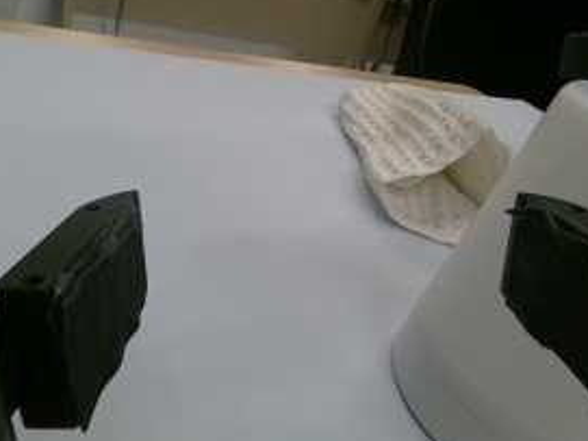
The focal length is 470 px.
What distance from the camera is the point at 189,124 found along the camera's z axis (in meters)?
0.310

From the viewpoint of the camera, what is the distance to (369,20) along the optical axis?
1.940 m

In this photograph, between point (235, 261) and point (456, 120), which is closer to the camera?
point (235, 261)

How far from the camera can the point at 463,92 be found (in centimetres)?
68.1

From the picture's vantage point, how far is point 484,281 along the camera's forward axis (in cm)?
15.6

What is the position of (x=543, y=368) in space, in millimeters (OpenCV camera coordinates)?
(75, 45, 145)

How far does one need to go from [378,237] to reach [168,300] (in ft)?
0.438

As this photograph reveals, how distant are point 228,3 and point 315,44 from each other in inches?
16.57

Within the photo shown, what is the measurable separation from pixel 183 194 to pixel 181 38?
1.550 metres

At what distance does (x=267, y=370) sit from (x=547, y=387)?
92 mm

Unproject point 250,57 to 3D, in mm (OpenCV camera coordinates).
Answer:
(-48, -179, 513)

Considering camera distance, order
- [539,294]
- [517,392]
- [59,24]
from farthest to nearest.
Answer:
[59,24]
[517,392]
[539,294]

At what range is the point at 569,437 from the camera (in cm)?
15.0

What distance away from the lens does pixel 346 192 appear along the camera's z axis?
1.001ft

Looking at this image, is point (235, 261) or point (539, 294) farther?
point (235, 261)

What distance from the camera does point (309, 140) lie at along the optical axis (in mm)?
350

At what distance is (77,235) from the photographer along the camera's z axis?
79mm

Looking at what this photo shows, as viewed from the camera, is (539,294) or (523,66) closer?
(539,294)

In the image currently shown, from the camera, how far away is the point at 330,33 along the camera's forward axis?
189.5cm

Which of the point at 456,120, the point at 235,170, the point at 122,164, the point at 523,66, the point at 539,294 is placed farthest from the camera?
the point at 523,66

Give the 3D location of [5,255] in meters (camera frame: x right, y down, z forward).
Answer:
(-0.112, 0.013, 0.178)

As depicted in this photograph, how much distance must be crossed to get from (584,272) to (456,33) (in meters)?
1.577

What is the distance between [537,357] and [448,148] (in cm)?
19.5
